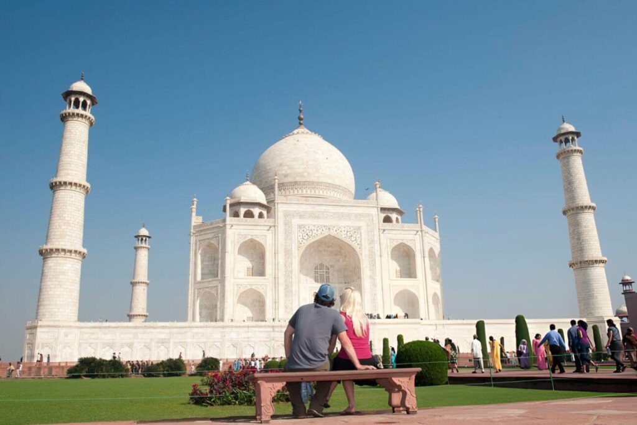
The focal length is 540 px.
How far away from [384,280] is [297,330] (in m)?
22.5

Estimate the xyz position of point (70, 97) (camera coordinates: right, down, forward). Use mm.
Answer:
(-9997, -4641, 21938)

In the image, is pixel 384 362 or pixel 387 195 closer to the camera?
pixel 384 362

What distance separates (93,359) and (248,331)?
592 centimetres

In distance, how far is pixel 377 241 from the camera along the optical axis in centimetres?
2695

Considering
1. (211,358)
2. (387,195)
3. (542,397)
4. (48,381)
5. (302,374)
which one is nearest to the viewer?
(302,374)

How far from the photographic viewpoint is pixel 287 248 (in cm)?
2583

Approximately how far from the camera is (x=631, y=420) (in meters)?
3.09

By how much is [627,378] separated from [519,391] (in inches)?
54.9

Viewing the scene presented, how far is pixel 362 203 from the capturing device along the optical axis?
2775 centimetres

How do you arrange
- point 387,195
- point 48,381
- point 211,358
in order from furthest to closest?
point 387,195 > point 211,358 > point 48,381

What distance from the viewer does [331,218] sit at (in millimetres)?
27141

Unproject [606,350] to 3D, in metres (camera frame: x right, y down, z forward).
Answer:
(5.35, 2.57, 10.12)

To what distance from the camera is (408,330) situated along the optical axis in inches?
900

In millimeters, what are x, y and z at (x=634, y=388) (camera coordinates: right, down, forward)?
(3957, 2202, 6805)

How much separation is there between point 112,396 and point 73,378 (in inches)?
372

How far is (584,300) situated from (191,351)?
17.5m

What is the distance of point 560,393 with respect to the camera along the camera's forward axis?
278 inches

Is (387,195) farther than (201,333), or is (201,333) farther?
(387,195)

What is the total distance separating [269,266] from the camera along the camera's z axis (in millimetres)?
25328

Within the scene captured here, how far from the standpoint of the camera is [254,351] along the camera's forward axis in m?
21.4

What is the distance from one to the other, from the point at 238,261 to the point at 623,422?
2373cm

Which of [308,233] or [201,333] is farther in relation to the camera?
[308,233]
